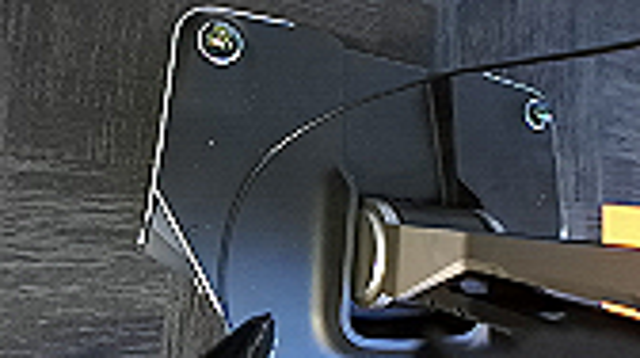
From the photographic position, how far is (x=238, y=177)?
411 millimetres

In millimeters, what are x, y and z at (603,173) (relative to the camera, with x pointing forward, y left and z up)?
(1025, -871, 46)

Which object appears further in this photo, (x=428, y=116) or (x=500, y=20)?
(x=500, y=20)

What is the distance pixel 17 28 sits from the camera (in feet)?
1.901

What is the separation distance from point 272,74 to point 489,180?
380 mm

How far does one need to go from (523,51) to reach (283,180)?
3.019ft

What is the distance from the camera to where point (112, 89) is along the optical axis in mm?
628

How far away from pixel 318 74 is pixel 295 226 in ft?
0.706

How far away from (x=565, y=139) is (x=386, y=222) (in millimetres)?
912

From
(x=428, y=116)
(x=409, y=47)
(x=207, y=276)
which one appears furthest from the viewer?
(x=409, y=47)

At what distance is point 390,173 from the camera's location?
0.520 m

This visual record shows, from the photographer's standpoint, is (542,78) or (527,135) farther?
(542,78)

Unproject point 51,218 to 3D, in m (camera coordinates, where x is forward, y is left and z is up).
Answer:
(0.587, 0.457, -0.053)

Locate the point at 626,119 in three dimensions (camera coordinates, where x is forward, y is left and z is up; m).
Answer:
(1.065, -0.977, 0.216)

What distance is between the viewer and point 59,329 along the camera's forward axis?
1.910 feet

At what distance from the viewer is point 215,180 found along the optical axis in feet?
1.315

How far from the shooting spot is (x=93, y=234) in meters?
0.608

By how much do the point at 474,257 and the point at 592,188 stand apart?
3.320 feet

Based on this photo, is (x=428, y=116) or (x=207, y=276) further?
(x=428, y=116)

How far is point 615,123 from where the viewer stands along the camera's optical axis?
1049mm

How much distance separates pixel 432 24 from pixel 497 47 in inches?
8.49

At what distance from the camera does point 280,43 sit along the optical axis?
46.2cm

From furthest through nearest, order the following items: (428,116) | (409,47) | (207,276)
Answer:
(409,47) > (428,116) > (207,276)
